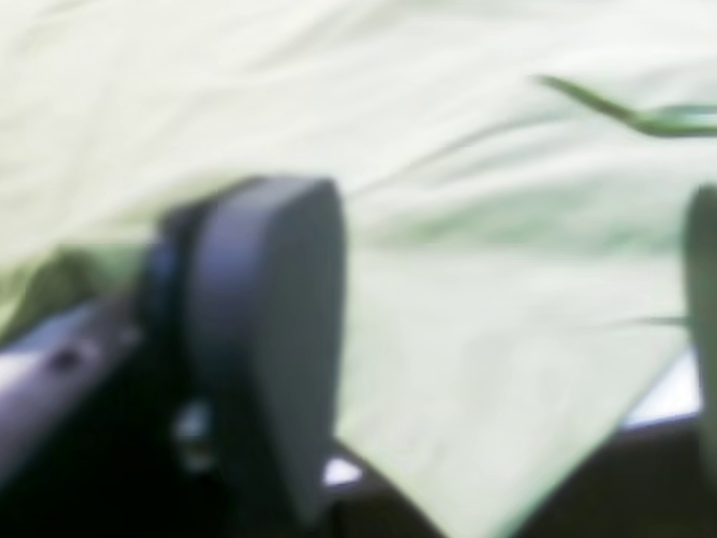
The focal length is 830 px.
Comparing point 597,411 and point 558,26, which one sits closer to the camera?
point 597,411

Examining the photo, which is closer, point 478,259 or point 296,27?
point 478,259

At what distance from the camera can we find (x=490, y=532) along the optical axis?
0.17 m

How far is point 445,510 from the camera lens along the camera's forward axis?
0.17 metres

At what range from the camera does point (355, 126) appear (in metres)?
0.26

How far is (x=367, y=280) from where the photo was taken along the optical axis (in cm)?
21.8

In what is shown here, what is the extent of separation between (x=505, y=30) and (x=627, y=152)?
7.2 centimetres

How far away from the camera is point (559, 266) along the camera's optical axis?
0.20 m

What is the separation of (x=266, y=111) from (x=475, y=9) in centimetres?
7.6

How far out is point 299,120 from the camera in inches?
10.69

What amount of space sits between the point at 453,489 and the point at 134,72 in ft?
0.71

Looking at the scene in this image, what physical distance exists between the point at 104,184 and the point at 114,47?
3.00 inches

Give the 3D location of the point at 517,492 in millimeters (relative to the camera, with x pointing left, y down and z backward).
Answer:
(-33, 47, -167)

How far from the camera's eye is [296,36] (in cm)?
30.0

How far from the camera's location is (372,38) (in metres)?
0.28

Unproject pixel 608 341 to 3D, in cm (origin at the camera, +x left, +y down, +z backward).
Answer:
(-5.7, 1.7, -18.0)

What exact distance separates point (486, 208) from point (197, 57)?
14.5cm

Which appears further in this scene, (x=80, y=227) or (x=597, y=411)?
(x=80, y=227)

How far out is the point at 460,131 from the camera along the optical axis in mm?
239

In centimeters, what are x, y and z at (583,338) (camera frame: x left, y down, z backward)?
(-5.2, 1.6, -18.3)

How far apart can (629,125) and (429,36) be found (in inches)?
3.26
